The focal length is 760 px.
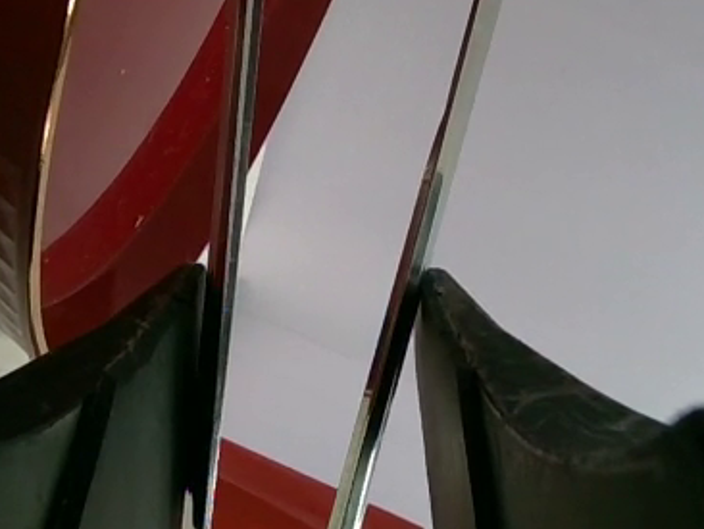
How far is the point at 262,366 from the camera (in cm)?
116.5

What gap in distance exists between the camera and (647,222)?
0.575 m

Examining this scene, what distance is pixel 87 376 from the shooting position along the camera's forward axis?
0.091m

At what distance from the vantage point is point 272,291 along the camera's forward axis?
3.440ft

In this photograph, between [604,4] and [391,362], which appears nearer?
[391,362]

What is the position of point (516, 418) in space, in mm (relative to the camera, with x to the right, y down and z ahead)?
(16, 15, 75)

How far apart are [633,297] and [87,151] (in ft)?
1.907

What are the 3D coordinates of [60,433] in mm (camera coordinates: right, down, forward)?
(-28, 16, 74)

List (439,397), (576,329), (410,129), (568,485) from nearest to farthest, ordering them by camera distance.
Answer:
(568,485) < (439,397) < (410,129) < (576,329)

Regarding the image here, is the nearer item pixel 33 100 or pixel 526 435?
pixel 526 435

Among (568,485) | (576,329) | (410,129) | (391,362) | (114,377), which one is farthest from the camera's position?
(576,329)

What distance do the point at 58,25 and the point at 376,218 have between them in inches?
25.10

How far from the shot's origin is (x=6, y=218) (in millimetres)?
122

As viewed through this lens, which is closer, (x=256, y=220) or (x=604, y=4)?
(x=604, y=4)

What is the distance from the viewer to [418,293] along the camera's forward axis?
0.137 metres

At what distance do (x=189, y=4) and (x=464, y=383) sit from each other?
0.605 feet

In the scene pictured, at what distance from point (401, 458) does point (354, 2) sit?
2.759ft

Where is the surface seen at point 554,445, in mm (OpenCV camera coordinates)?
(16, 14, 62)

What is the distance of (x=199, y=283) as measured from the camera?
138mm

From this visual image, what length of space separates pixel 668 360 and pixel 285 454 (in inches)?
22.83

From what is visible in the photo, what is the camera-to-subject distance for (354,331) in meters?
1.067

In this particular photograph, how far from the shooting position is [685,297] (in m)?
0.654

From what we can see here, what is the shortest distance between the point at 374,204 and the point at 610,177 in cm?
23.6
